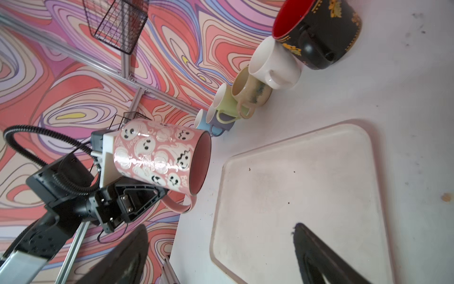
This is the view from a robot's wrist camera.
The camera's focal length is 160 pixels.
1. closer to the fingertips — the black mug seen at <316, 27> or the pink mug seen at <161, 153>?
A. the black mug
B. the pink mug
B
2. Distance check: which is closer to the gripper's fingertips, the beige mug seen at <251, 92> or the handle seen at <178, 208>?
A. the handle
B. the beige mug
A
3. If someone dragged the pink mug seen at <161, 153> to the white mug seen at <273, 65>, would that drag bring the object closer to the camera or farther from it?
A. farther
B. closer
A
